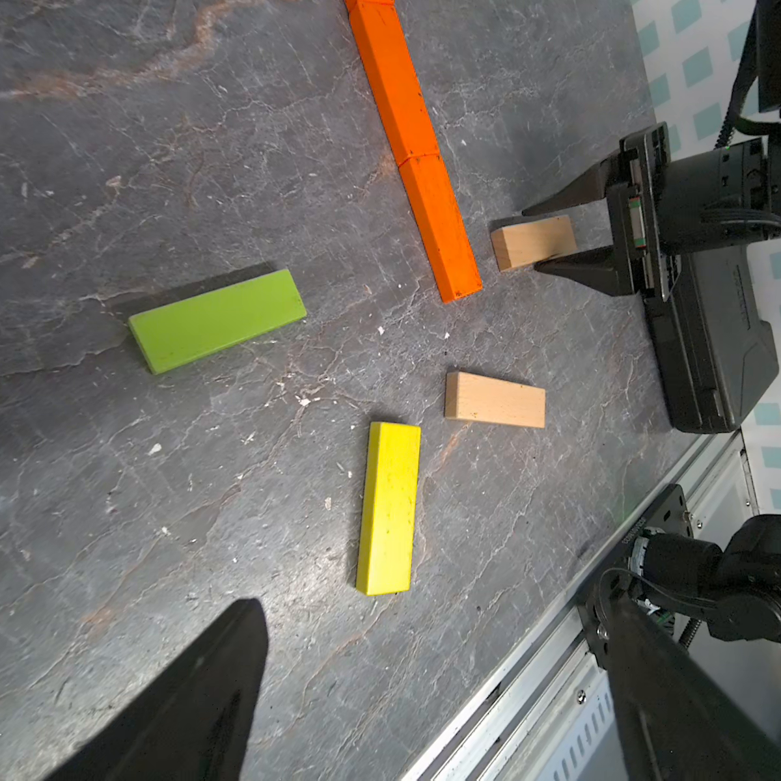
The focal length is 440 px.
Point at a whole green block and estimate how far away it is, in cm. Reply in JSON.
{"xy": [217, 319], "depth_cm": 20.3}
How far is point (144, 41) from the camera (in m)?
0.205
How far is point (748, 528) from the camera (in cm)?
35.5
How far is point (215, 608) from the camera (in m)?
0.203
